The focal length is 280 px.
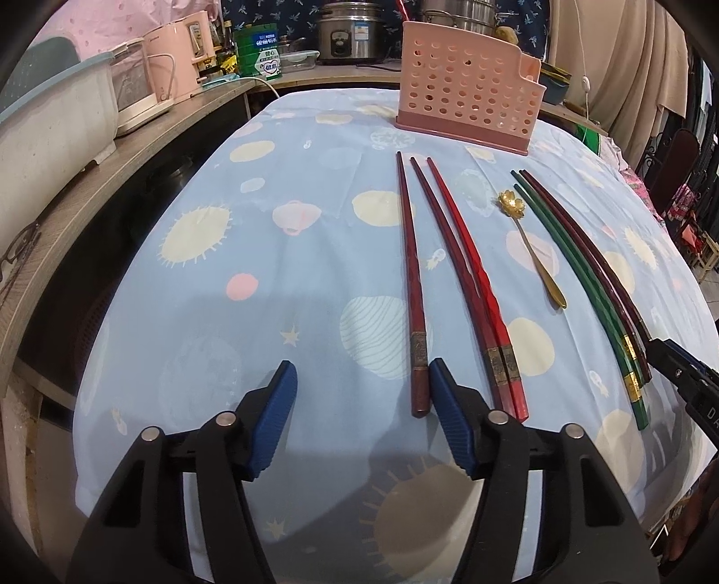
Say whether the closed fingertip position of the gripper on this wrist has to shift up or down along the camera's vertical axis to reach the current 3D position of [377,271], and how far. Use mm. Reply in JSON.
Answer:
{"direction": "up", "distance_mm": 46}

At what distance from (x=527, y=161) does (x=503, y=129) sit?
5.1 cm

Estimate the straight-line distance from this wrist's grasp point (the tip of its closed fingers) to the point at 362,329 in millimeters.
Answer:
17

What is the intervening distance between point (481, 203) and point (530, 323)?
0.374 ft

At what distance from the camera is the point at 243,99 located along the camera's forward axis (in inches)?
21.06

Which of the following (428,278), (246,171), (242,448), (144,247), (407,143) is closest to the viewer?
(242,448)

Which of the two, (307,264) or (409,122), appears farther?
(409,122)

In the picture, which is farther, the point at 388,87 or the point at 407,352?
the point at 388,87

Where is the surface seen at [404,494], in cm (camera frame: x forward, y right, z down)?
(8.8, 1.8, 8.2)

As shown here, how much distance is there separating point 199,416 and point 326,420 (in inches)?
2.44

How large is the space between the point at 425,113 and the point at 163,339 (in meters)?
0.345

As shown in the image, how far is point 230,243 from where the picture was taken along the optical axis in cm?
17.3

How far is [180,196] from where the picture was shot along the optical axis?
0.726 feet

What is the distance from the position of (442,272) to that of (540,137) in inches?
16.67

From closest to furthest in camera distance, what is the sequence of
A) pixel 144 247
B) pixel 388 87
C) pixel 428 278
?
1. pixel 428 278
2. pixel 144 247
3. pixel 388 87

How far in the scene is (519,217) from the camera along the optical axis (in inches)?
7.73

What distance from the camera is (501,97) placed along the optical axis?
0.779 ft

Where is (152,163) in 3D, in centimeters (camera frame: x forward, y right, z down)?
(40.2, -42.6, -26.3)

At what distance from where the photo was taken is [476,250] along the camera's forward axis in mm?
167

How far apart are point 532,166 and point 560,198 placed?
6.5 centimetres

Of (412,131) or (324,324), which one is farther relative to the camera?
(412,131)

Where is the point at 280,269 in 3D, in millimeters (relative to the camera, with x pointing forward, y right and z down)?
(158, -47, -13)

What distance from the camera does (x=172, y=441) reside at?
0.063m

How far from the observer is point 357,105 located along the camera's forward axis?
363mm

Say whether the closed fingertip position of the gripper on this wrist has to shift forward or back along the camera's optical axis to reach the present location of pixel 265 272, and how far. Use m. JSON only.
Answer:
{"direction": "forward", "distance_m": 0.027}

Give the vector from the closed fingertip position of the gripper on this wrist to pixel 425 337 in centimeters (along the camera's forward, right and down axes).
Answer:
(0.0, 3.2, -1.2)

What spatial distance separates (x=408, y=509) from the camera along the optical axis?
8.4 centimetres
